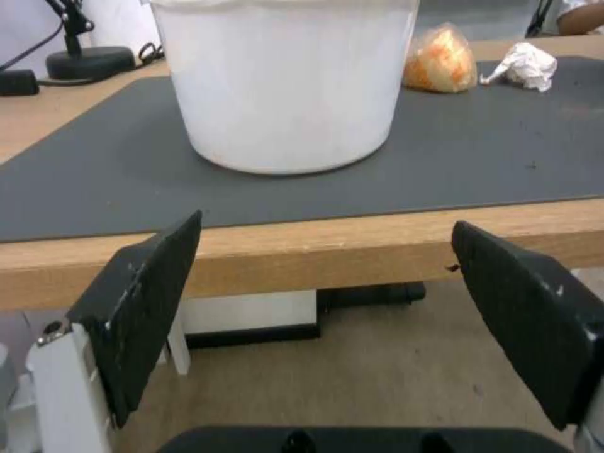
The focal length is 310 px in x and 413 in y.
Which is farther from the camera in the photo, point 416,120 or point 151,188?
point 416,120

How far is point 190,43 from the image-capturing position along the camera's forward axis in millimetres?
197

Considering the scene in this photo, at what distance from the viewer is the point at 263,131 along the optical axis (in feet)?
0.711

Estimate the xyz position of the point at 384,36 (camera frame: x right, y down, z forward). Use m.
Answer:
(0.056, -0.096, 0.203)

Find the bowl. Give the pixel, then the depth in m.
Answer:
[283,82], 0.197 m

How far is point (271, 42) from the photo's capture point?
0.607 feet

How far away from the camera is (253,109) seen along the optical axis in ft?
0.687

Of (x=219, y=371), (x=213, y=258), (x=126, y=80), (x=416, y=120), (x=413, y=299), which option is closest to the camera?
(x=213, y=258)

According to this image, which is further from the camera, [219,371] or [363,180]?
[219,371]

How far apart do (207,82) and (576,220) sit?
0.242m

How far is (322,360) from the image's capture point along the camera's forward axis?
42.21 inches

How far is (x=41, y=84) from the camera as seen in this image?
50.3 centimetres

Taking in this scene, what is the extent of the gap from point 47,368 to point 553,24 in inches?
91.49

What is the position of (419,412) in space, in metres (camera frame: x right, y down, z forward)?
(0.363, 0.424, 0.925)

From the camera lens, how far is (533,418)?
2.953ft

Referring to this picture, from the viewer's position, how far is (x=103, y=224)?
0.199 meters

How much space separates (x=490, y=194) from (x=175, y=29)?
8.88 inches

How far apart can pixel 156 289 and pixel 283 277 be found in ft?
0.304
